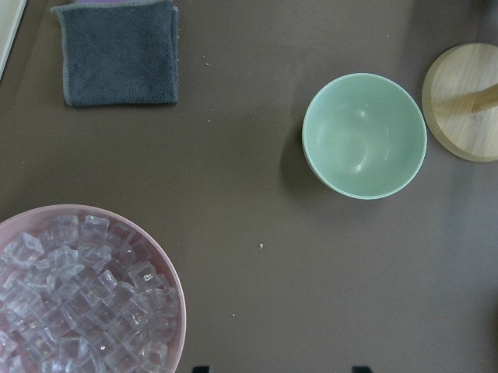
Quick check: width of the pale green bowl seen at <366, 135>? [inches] 5.3in
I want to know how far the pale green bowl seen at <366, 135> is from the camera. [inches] 16.6in
